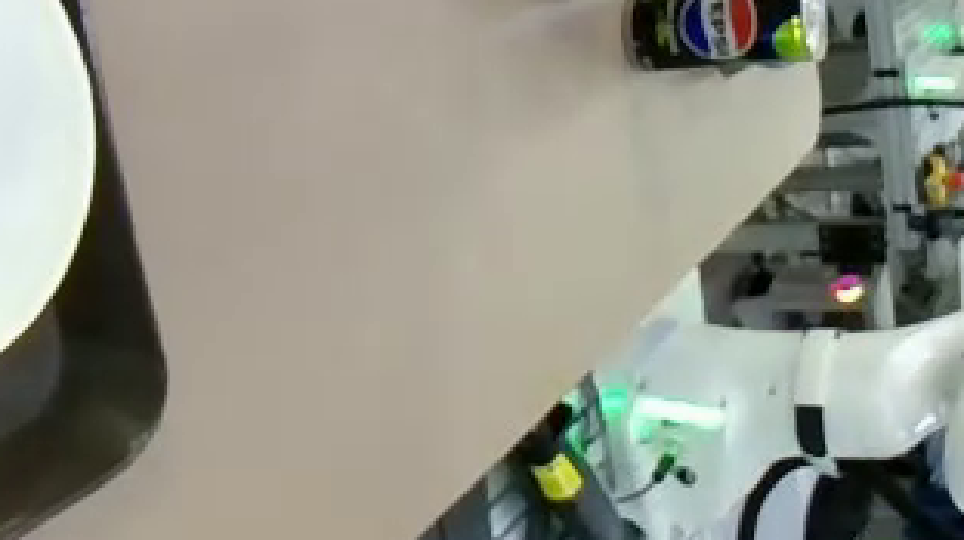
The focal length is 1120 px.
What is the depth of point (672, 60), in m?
0.684
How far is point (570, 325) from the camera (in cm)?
60.7
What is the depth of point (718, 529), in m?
1.074
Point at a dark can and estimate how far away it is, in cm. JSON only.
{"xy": [764, 20], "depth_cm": 65.2}
